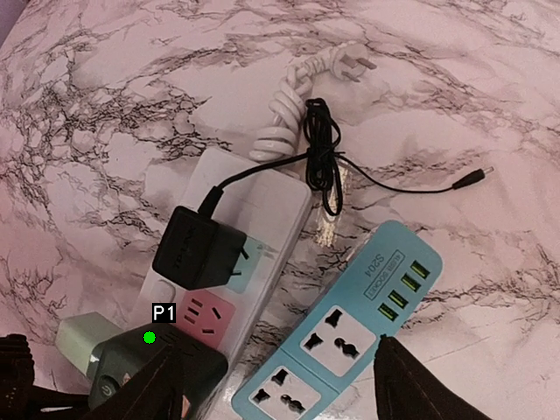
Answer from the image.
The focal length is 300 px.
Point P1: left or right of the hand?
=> left
